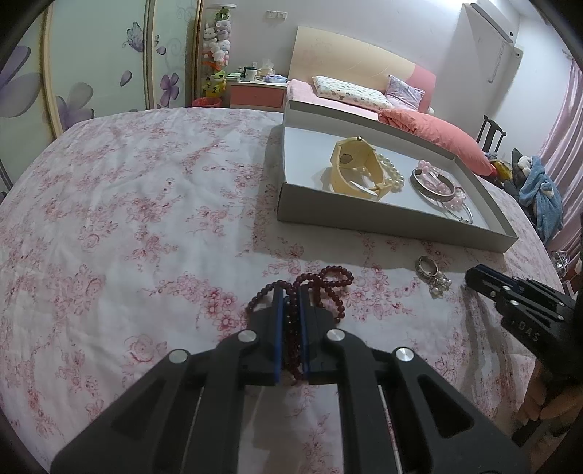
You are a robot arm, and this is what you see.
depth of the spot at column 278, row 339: 74mm
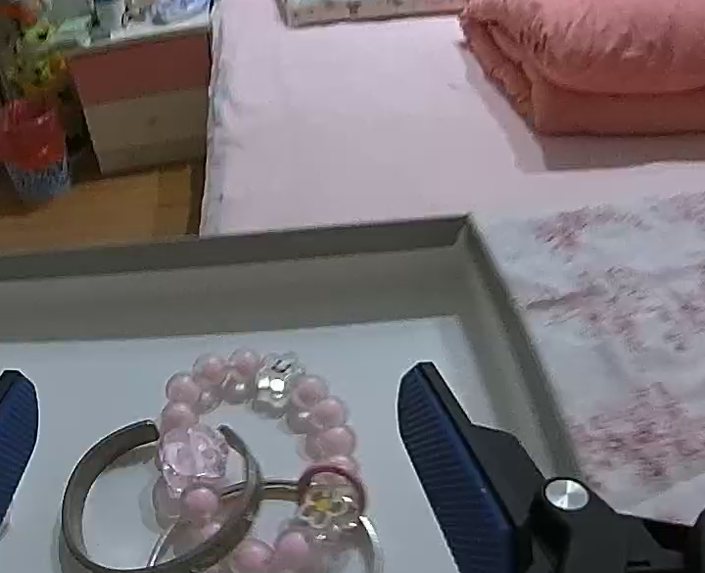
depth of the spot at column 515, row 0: 1051mm
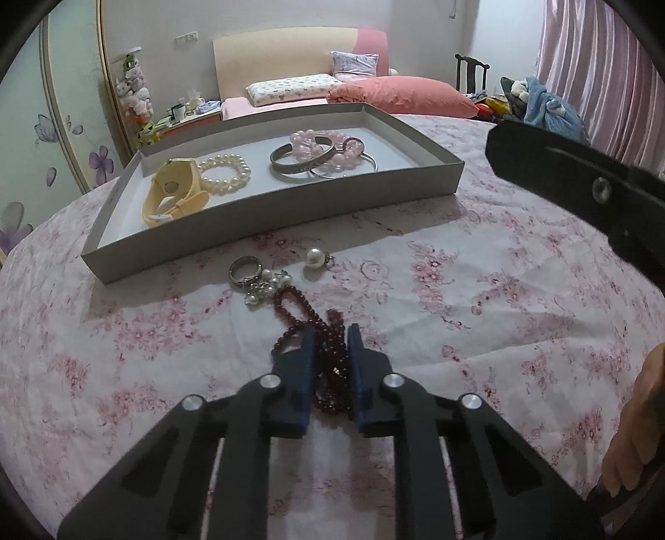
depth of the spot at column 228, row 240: 169mm
